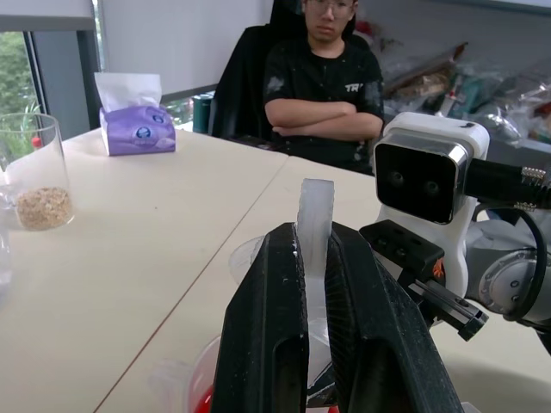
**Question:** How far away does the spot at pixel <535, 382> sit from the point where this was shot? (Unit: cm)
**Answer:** I'd say 30.2 centimeters.

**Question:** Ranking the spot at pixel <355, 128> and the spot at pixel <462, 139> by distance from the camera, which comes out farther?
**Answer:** The spot at pixel <355, 128> is the farther one.

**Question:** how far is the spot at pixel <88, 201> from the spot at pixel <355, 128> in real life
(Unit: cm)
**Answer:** Roughly 81.2 centimeters.

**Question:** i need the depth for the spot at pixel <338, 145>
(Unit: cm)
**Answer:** Maybe 106.8 centimeters.

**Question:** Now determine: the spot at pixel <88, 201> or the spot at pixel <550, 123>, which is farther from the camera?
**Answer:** The spot at pixel <550, 123>, it's more distant.

